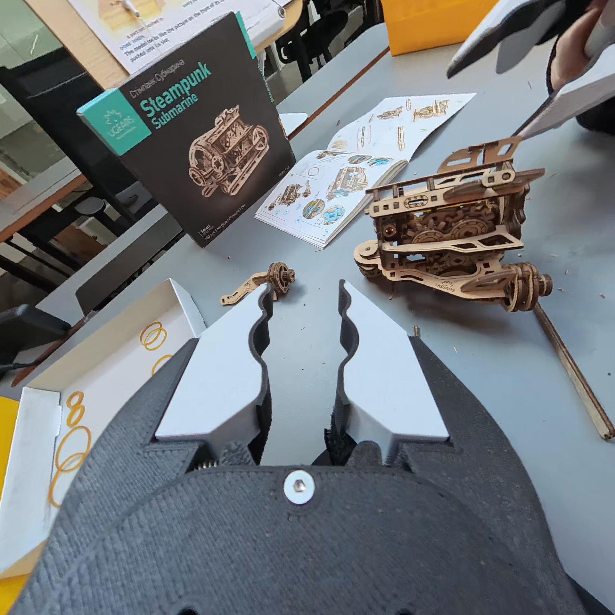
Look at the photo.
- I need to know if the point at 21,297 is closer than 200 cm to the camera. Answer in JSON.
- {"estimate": false}
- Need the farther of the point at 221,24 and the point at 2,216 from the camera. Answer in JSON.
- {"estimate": "point at 2,216"}
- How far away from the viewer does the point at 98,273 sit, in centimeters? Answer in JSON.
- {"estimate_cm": 43.7}
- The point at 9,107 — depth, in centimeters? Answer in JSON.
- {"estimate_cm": 247.3}
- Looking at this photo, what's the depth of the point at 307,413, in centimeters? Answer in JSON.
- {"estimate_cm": 18.7}
